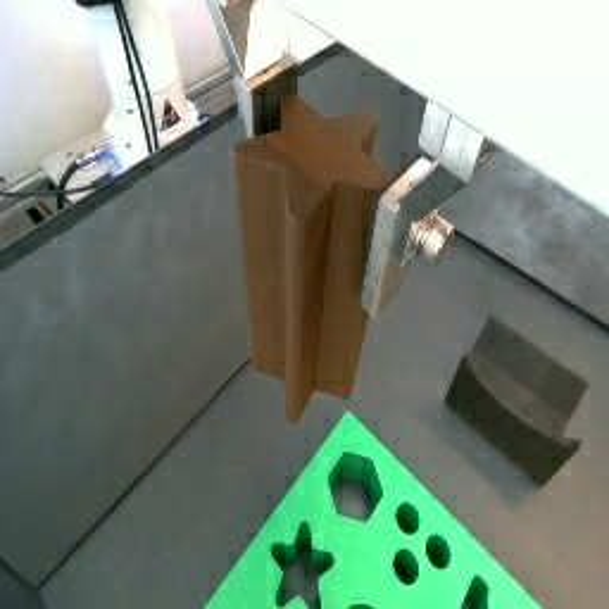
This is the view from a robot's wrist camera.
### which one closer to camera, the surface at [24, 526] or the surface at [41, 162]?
The surface at [24, 526].

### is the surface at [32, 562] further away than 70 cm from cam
No.

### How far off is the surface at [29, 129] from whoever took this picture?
About 72.5 cm.

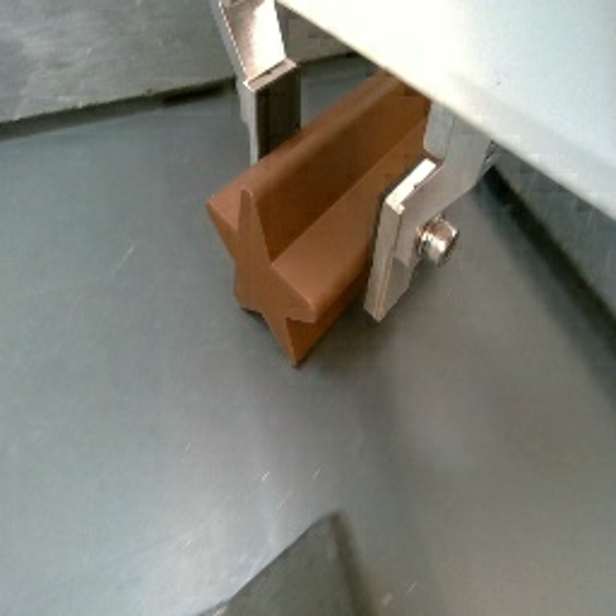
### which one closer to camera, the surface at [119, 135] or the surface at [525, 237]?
The surface at [525, 237].

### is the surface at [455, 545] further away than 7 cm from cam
Yes.

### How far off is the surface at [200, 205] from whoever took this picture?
About 18.3 cm.

